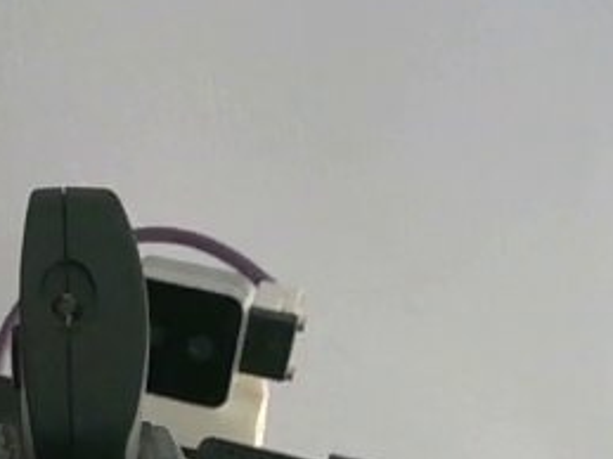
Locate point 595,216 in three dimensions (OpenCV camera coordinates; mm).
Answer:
(220, -8, 871)

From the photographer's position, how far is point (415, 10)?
0.821 metres

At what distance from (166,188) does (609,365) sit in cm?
39.0

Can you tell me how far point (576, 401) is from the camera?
0.888m

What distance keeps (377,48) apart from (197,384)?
521 millimetres

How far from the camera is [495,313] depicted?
86.4 cm

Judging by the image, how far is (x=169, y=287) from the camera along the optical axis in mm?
334

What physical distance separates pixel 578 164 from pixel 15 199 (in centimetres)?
44.1

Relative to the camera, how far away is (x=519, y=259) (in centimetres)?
86.2

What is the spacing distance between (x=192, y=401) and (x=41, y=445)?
239 millimetres

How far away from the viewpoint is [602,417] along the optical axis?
0.894m

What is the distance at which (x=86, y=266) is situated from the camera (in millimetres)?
109

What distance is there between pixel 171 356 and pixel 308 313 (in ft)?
1.628

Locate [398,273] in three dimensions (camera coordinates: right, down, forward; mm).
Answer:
(68, 36, 842)

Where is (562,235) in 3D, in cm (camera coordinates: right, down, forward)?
(19.5, 0.7, 86.7)

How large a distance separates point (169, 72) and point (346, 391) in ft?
0.958

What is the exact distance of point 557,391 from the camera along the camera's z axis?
88.3 centimetres

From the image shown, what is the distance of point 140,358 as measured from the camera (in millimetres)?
108
